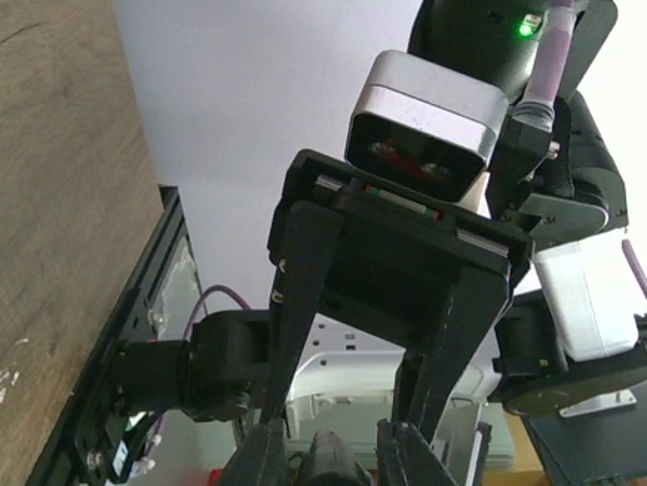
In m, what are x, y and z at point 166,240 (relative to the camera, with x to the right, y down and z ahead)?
(-0.194, -0.004, 0.724)

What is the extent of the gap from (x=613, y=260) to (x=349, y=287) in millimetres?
245

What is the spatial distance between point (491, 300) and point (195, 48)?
575 millimetres

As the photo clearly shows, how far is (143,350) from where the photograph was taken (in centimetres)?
52.4

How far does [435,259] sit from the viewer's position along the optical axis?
0.700ft

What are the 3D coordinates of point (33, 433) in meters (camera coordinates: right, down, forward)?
(-0.200, 0.131, 0.397)

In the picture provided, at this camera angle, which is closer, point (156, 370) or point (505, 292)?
point (505, 292)

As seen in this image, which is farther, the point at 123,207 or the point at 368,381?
the point at 123,207

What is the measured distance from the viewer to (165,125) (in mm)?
727

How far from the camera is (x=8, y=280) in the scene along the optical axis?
38.4 centimetres

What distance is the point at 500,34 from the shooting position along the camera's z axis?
0.23 metres

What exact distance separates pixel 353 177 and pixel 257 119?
53.2 cm

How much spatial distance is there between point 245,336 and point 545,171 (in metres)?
0.30

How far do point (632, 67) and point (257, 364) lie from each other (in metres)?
0.57

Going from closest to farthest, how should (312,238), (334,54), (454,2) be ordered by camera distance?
(312,238), (454,2), (334,54)

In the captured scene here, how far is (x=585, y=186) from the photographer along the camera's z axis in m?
0.30

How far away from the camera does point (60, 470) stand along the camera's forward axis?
0.42 m

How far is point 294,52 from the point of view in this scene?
68.8 cm

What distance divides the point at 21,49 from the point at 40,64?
0.03 m

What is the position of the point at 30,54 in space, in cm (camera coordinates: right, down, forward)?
(-22.1, -14.2, 43.6)

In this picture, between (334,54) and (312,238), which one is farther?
(334,54)

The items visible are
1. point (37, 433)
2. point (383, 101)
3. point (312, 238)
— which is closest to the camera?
point (383, 101)

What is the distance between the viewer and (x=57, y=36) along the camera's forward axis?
479 mm
